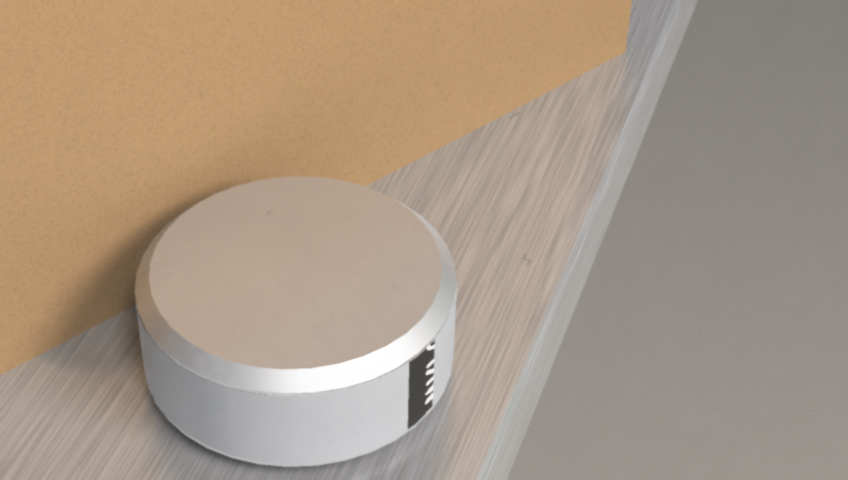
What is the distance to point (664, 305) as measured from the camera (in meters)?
1.567

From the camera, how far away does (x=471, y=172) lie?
0.510 metres

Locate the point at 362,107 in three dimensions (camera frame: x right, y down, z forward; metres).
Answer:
(-0.019, -0.040, 0.483)

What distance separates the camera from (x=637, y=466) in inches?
55.35

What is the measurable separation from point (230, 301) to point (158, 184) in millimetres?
50

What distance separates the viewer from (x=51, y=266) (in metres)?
0.429

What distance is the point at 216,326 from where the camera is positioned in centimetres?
40.2

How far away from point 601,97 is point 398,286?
6.17 inches

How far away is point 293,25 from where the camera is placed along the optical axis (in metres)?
0.444

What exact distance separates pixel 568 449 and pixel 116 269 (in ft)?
3.322

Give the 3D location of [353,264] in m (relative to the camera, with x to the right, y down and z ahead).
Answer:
(-0.019, 0.006, 0.422)

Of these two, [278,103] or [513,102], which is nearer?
[278,103]

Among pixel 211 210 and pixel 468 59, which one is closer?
pixel 211 210

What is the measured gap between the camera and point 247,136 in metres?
0.455

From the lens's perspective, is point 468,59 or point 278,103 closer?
point 278,103

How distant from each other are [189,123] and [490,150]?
0.391 ft

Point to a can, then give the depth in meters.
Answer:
[297,320], 0.405 meters

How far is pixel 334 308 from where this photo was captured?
0.408 m
